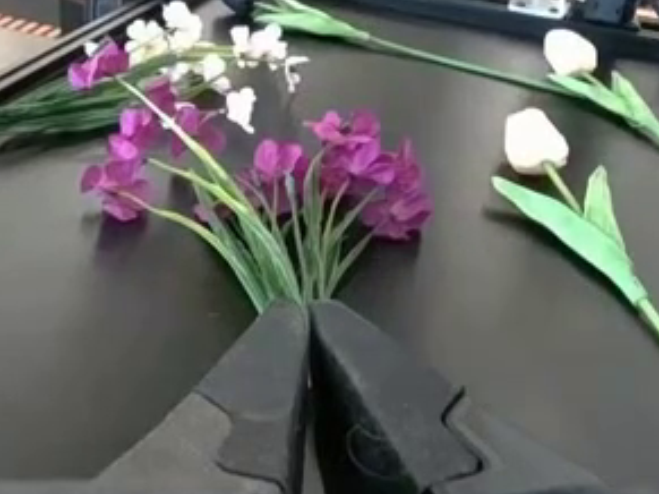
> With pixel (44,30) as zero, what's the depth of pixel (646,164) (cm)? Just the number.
-228.5
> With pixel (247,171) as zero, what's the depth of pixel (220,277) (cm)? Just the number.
-7.9
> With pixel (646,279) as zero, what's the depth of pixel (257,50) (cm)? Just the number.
12.4
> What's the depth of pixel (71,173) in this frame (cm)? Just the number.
38.8
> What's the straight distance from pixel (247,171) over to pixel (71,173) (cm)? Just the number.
9.8
